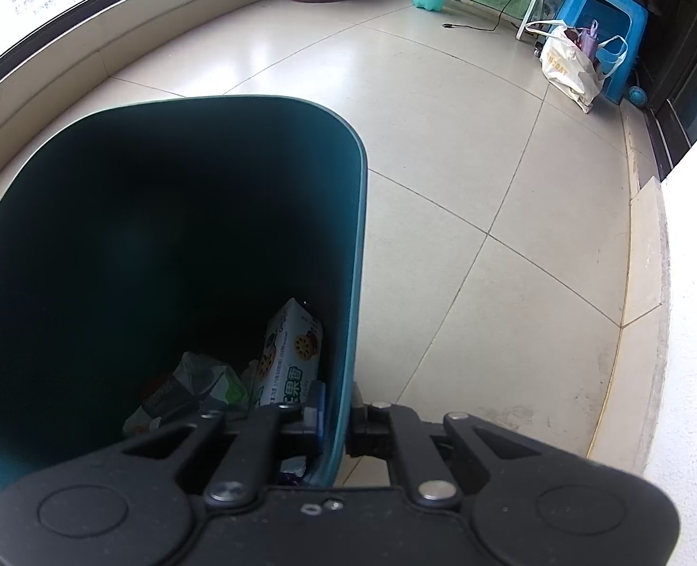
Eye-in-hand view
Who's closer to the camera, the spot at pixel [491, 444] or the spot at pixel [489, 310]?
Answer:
The spot at pixel [491, 444] is nearer.
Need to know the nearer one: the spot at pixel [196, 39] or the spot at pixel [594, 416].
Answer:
The spot at pixel [594, 416] is nearer.
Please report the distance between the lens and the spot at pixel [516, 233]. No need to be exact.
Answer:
Looks like 525 millimetres.
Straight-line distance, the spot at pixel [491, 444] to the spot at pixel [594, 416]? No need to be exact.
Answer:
Somewhere around 466 millimetres.
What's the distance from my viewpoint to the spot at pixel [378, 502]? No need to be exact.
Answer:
Approximately 53 millimetres.
